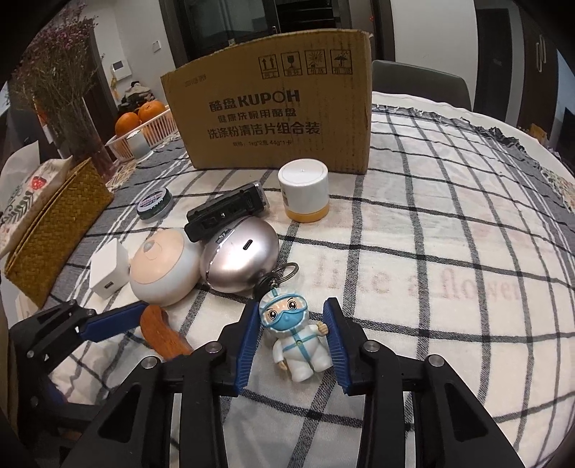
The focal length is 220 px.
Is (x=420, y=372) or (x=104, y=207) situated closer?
(x=420, y=372)

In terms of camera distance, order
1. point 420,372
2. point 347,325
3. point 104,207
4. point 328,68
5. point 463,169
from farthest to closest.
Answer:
point 104,207, point 463,169, point 328,68, point 347,325, point 420,372

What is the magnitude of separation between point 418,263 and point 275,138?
0.589ft

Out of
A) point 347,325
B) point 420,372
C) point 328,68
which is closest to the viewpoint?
point 420,372

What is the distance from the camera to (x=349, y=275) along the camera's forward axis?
147mm

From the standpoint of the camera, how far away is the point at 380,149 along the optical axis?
0.25 m

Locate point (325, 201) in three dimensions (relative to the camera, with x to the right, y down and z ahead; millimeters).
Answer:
(28, -37, 175)

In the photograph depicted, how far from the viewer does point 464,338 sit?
10.1 cm

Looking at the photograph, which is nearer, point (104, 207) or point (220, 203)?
point (220, 203)

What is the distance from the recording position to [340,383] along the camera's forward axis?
0.07m

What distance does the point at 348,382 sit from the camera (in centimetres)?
6.5

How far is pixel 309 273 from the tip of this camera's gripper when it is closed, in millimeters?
32

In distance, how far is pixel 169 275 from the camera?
13.5 centimetres

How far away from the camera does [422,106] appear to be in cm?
40.8

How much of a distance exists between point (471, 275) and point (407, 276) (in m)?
0.06

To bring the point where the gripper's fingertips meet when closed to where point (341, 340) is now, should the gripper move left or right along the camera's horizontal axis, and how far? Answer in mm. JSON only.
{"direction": "right", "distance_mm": 19}

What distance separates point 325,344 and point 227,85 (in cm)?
23.7

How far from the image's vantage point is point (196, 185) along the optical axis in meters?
0.26

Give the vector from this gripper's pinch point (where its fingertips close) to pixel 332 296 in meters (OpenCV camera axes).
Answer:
(0.026, -0.006, 0.010)

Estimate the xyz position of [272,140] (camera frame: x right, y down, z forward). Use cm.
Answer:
(-1.9, -11.3, 21.4)

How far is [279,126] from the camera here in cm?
19.8

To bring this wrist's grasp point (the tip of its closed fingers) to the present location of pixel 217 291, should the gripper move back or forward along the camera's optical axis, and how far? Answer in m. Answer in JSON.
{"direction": "forward", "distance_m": 0.025}

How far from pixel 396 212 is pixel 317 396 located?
0.16m

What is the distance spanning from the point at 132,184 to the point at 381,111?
1.663ft

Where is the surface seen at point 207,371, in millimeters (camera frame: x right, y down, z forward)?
(-28, 42, 63)

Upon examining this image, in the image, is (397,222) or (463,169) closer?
(397,222)

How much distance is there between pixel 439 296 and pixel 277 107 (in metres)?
0.21
